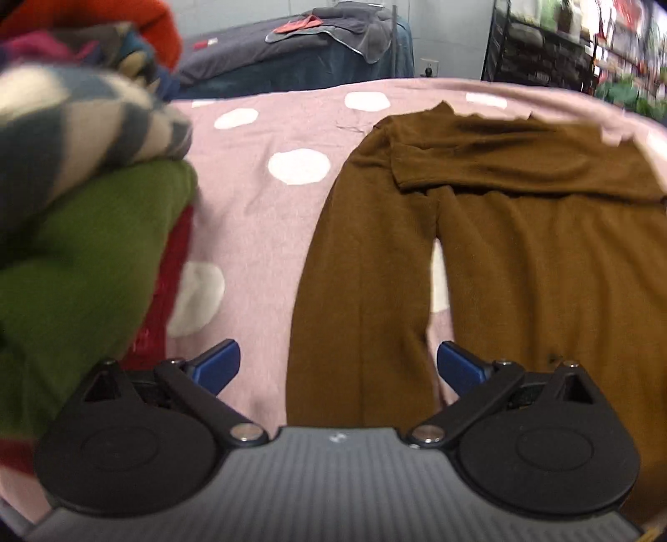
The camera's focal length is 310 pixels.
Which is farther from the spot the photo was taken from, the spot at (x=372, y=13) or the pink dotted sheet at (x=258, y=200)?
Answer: the spot at (x=372, y=13)
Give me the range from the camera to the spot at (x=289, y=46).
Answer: 69.1 cm
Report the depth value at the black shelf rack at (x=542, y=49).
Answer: 65.3 cm
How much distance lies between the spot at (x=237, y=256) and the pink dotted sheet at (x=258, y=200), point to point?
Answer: 7.1 cm
